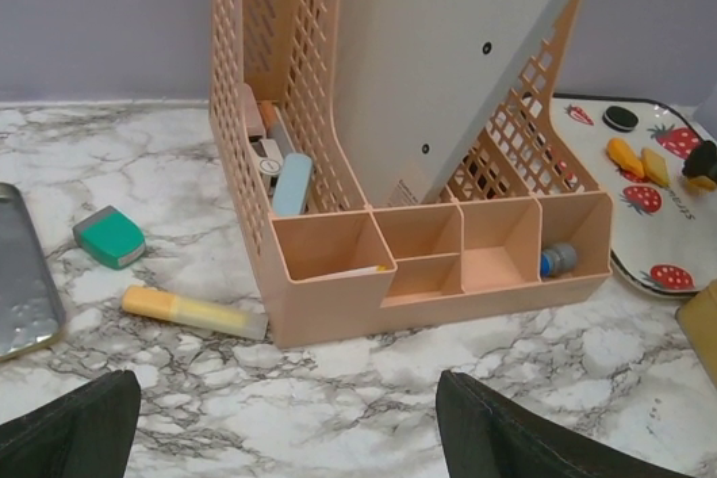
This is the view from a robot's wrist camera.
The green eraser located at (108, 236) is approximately fifty-seven millimetres in width.
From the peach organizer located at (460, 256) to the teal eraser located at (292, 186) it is one hundred sixty-two millimetres.
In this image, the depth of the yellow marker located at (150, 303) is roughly four hundred twenty-six millimetres.
